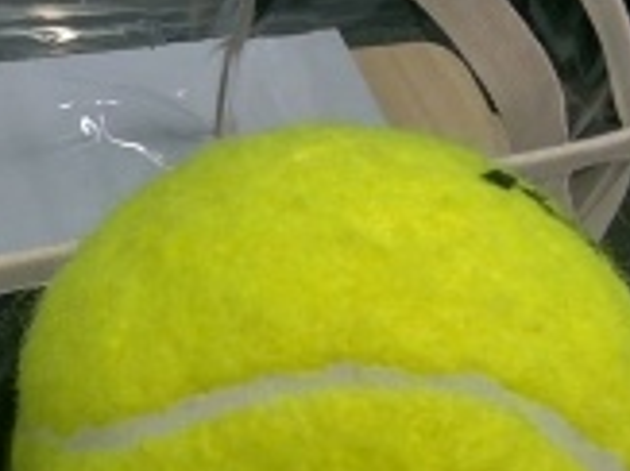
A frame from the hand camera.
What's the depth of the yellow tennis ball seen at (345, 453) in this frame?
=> 0.059 metres
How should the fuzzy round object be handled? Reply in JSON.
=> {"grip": "gentle but firm", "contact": "opposite sides", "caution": "it can roll away"}
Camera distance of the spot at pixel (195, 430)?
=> 0.062 metres
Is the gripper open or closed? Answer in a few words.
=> Can't tell from this view
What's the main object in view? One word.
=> Ball
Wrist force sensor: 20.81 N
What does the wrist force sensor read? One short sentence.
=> The wrist force sensor reads 20.81 N.
